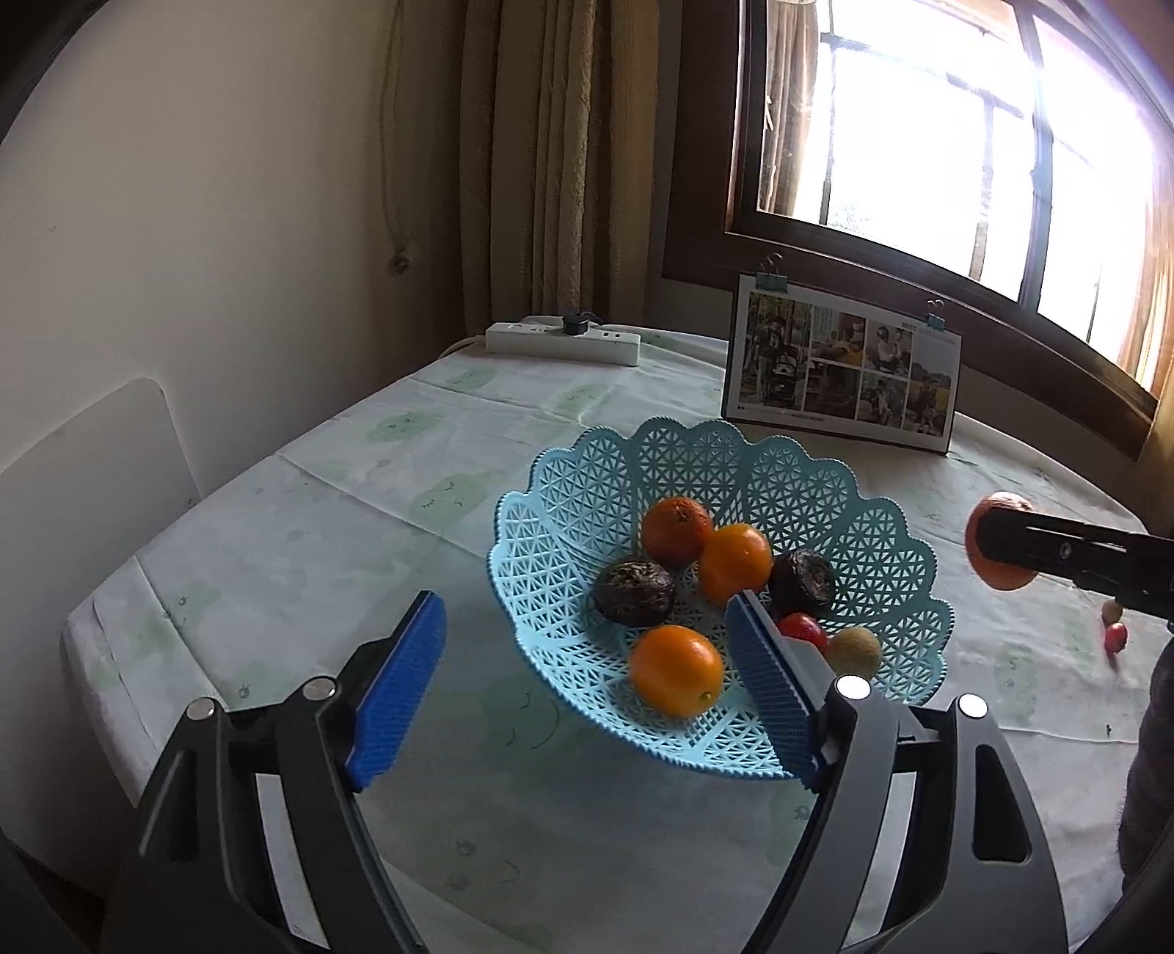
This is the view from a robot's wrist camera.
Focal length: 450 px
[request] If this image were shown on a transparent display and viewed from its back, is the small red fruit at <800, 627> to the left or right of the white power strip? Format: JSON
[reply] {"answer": "left"}
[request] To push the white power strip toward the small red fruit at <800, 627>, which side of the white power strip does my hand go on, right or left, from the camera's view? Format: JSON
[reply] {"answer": "left"}
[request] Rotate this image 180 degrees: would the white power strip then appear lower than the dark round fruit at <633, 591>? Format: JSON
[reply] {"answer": "yes"}
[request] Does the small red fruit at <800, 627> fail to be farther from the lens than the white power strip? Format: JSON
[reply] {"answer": "yes"}
